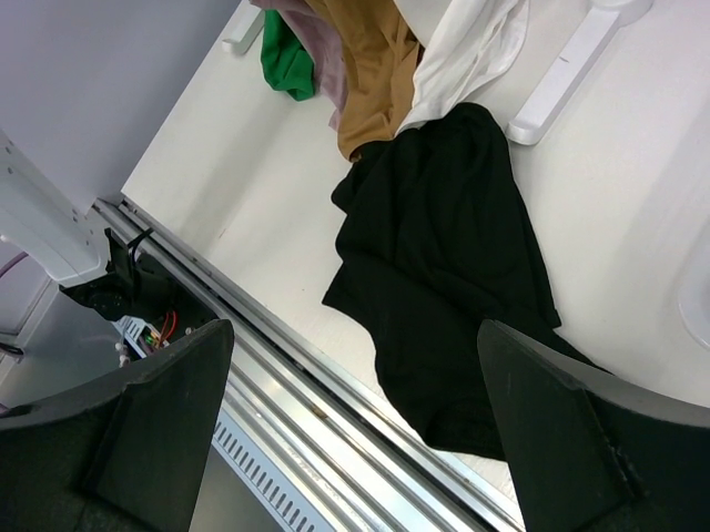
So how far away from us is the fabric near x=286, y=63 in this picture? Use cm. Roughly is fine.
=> 61 cm
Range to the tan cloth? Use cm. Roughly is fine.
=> 52 cm
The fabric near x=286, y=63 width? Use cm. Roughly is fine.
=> 6 cm
